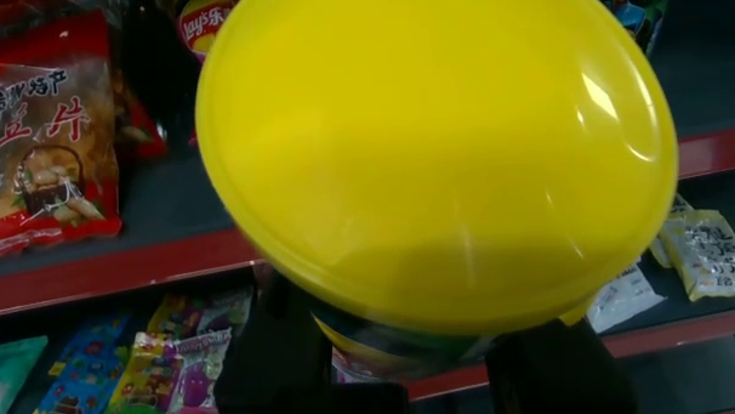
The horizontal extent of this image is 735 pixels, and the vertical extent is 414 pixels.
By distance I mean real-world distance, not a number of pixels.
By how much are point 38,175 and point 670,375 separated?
128.7 cm

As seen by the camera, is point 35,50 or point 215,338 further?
point 215,338

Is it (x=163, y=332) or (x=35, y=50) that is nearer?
(x=35, y=50)

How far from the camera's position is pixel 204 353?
709mm

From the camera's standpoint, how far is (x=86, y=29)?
460 millimetres

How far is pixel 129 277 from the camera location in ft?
1.263

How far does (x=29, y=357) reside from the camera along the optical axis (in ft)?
2.551

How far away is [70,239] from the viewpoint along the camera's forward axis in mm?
403

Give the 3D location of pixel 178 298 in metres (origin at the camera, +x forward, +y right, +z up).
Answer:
(0.833, -0.400, -0.194)

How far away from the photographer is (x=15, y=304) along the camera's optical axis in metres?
0.392

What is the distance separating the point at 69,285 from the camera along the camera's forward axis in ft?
1.280

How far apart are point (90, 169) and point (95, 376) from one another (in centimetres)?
54.2

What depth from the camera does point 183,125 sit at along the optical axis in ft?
1.789

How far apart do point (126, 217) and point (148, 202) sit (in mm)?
27

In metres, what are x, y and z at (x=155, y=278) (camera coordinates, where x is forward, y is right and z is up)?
(0.382, -0.206, -0.070)

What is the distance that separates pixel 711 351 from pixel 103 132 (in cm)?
135.3

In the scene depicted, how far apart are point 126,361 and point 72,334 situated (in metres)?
0.153

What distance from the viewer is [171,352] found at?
0.737 meters

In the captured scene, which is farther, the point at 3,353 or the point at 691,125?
the point at 3,353

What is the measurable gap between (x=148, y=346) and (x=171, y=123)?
46.8 cm

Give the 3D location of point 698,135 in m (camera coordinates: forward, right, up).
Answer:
(0.353, 0.300, 0.065)
